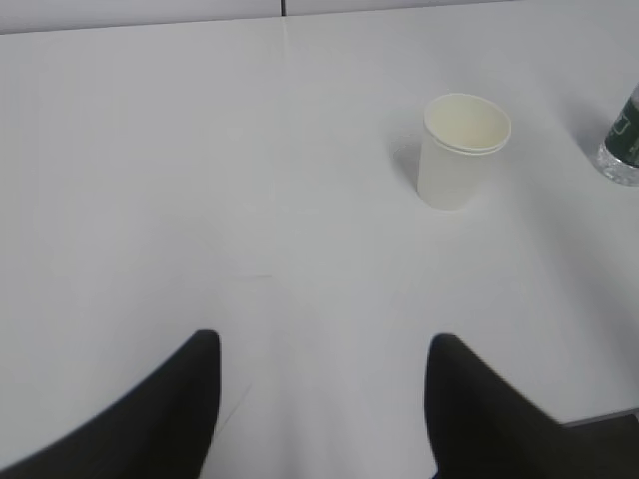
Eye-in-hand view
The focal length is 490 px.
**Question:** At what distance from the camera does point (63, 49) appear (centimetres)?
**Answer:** Roughly 61.2 cm

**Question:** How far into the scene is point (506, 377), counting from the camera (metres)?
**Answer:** Roughly 0.355 m

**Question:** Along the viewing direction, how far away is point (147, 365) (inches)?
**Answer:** Roughly 13.9 in

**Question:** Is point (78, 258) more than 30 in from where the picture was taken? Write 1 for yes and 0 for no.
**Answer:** 0

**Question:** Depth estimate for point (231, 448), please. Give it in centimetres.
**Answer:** Roughly 31.9 cm

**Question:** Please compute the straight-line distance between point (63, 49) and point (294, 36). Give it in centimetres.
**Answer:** Roughly 28.6 cm

